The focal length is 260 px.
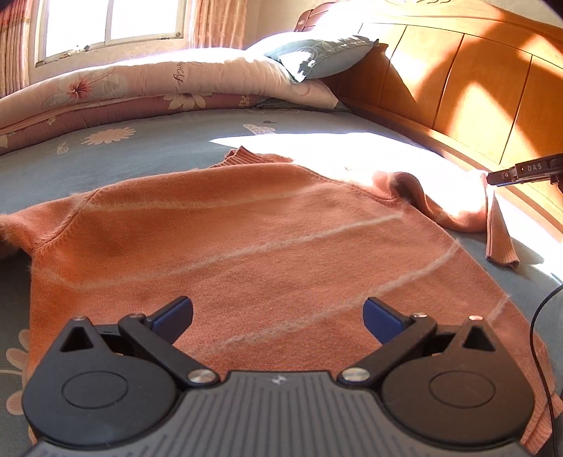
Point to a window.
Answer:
[112, 25]

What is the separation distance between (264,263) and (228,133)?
0.424 metres

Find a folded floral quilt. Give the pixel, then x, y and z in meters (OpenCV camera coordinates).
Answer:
[140,88], at (-0.417, -0.452, 0.618)

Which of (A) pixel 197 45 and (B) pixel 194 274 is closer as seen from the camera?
(B) pixel 194 274

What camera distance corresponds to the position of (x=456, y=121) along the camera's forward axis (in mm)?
598

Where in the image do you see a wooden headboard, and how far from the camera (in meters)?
[474, 91], 0.514 meters

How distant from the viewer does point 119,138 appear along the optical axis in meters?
0.510

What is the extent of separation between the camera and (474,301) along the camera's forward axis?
22.0 cm

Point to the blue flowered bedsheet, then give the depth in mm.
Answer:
(147,144), 482 mm

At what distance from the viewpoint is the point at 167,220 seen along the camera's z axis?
249 mm

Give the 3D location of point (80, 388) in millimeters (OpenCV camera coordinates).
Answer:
(-49, 37, 43)

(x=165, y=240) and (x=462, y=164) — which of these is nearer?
(x=165, y=240)

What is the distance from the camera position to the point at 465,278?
0.799 feet

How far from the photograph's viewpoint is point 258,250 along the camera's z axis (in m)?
0.246

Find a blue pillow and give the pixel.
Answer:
(316, 56)

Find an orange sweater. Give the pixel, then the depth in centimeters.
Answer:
(246, 239), 25.7 centimeters

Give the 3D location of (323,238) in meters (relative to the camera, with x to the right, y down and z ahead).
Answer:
(0.047, 0.001, 0.270)

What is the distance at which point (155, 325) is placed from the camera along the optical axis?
0.309 feet

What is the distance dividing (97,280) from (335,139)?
57.8 centimetres

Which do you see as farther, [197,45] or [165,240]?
[197,45]

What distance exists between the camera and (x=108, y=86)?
56.4 cm

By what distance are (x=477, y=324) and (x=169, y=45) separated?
8.235 feet

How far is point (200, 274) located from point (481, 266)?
0.343 metres
